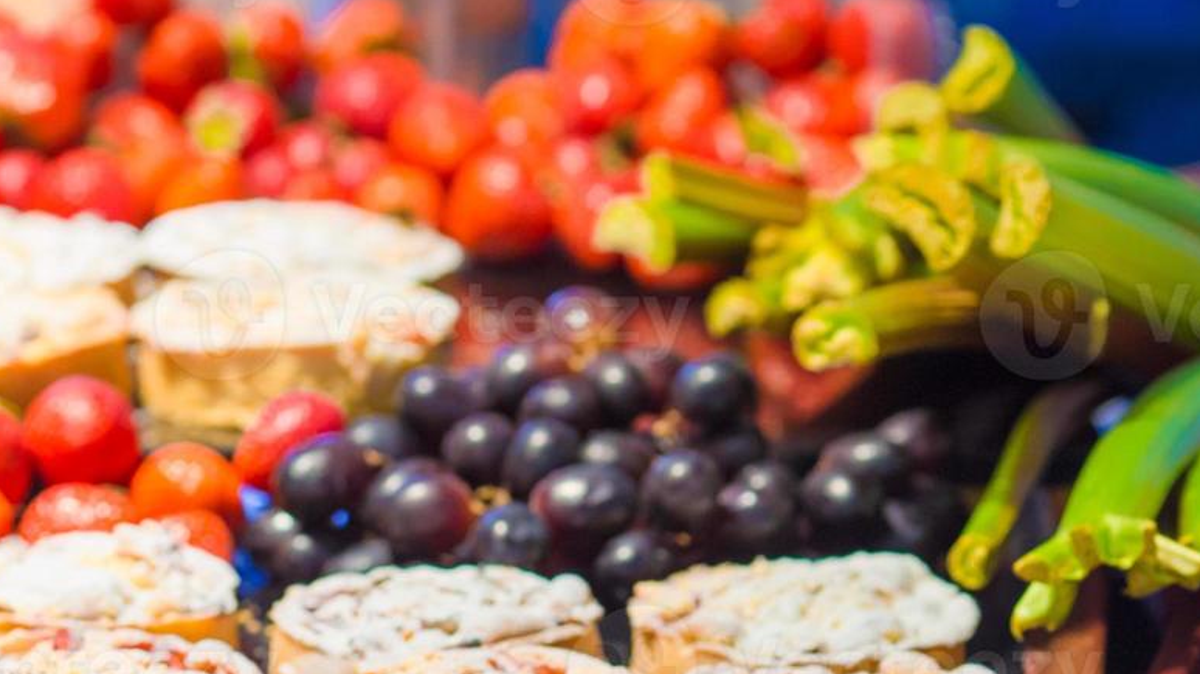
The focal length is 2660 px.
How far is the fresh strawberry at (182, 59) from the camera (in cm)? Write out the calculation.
Edges: (181, 8), (181, 111)
True span ≈ 16.8 cm
Span in pixels = 111 - 8 = 103 px
Depth = focal length * true span / span in pixels = 2660 * 16.8 / 103 = 433.9 cm
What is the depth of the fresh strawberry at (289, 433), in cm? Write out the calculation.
Edges: (239, 478), (337, 403)
True span ≈ 15.8 cm
Span in pixels = sqrt((337 - 239)^2 + (478 - 403)^2) = 123 px
Depth = focal length * true span / span in pixels = 2660 * 15.8 / 123 = 341.7 cm
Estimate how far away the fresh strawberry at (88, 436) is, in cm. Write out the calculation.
Edges: (22, 431), (138, 431)
True span ≈ 14.7 cm
Span in pixels = 138 - 22 = 116 px
Depth = focal length * true span / span in pixels = 2660 * 14.7 / 116 = 337.1 cm
